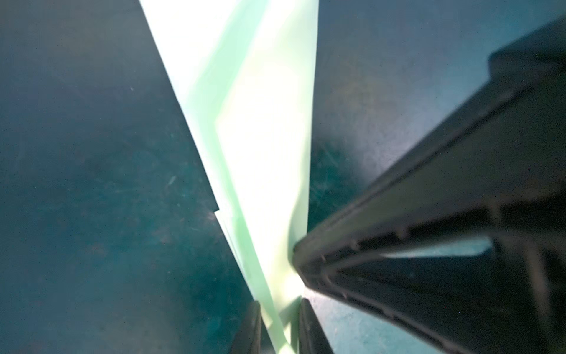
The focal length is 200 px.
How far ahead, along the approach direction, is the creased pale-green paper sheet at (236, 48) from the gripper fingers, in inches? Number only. 1.7
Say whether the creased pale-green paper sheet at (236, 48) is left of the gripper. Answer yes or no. Yes
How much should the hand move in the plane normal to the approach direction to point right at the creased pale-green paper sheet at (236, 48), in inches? left 0.7, up 3.9
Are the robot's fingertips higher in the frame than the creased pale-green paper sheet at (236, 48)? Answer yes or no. No
